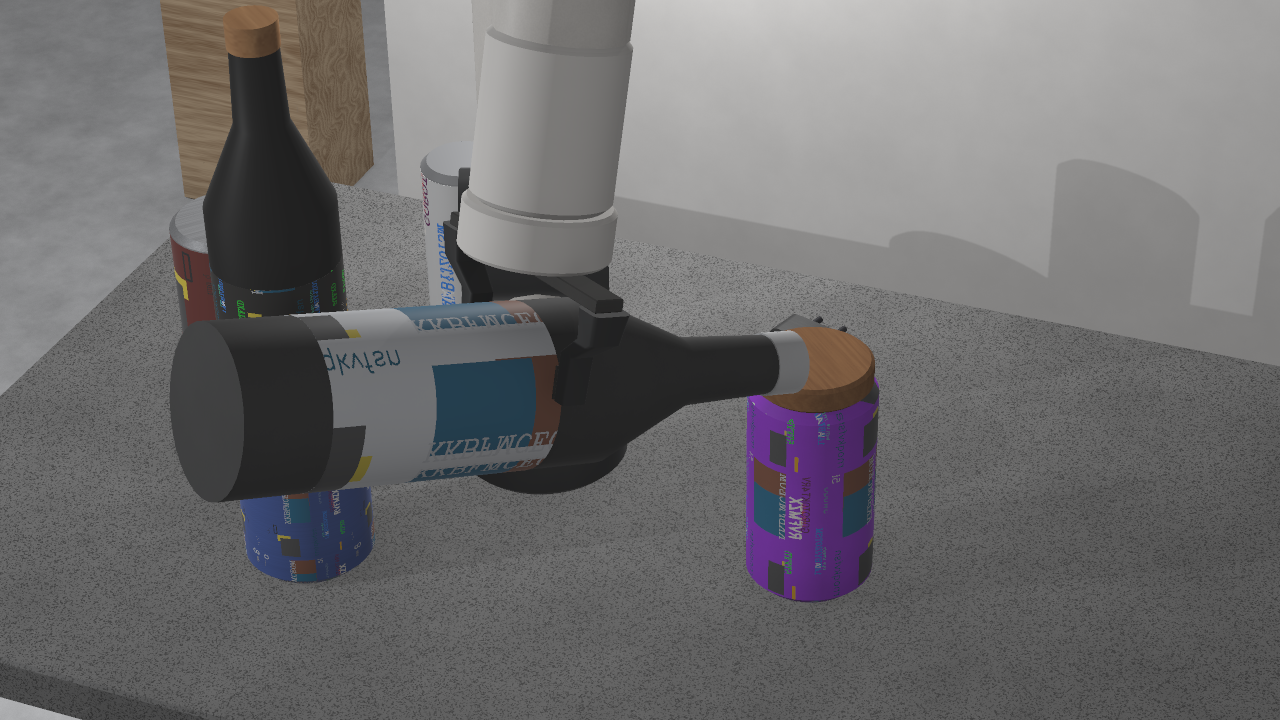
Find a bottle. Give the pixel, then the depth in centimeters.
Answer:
(435, 393), 112.5 centimeters

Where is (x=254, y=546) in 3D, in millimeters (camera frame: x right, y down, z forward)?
(-219, 106, 1511)

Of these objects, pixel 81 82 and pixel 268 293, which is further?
pixel 81 82

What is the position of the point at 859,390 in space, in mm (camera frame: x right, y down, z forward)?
(117, 16, 1424)

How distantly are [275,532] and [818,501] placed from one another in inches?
12.01

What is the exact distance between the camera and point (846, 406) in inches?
56.03

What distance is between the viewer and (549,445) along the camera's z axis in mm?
1167

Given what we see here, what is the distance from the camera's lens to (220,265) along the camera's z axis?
4.925ft

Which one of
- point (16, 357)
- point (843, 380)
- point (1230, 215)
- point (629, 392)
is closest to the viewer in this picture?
point (629, 392)

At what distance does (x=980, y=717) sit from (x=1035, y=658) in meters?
0.06

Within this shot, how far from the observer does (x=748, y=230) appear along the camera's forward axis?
2094 millimetres

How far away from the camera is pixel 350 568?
151.6 cm

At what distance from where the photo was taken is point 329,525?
4.895 feet

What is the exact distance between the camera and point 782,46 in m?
2.00

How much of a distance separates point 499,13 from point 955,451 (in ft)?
1.93

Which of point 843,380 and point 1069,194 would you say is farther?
point 1069,194

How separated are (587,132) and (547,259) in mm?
57

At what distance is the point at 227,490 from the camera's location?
1.10 meters
